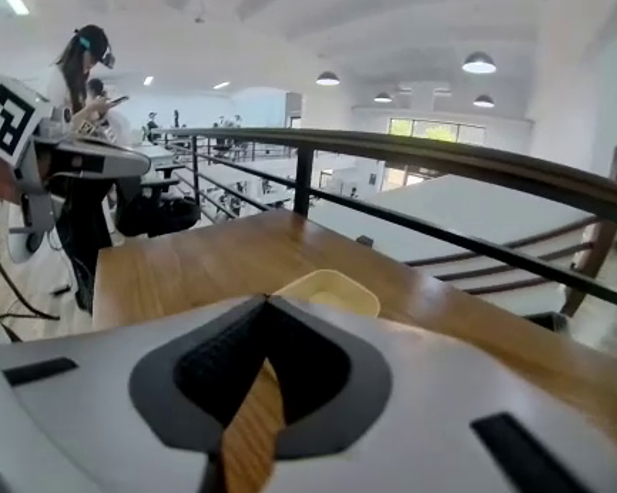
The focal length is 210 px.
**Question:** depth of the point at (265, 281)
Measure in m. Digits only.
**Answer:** 0.428

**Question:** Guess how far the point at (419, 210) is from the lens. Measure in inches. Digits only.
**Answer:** 78.7

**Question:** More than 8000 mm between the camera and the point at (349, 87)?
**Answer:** No.

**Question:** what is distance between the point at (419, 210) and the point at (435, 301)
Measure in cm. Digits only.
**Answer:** 182.9

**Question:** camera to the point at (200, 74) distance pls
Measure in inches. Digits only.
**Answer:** 146.7

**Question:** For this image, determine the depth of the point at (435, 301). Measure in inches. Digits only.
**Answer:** 16.6

